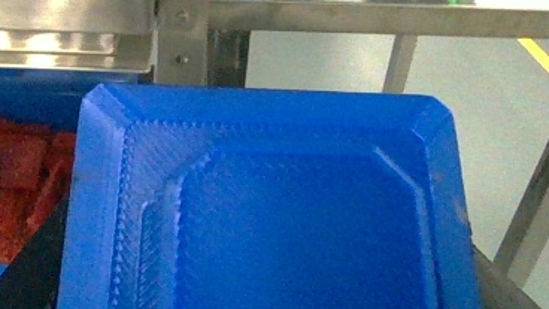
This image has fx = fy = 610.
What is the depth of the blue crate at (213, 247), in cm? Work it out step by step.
True size ≈ 4.6 cm
Edge pixels: (64, 247), (470, 247)
Size in the image = 470 - 64 = 406 px
Depth = focal length × true size / size in the image = 610 × 4.6 / 406 = 6.9 cm
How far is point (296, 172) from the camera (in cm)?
6.5
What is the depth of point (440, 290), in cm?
6.7
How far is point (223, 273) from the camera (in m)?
0.063
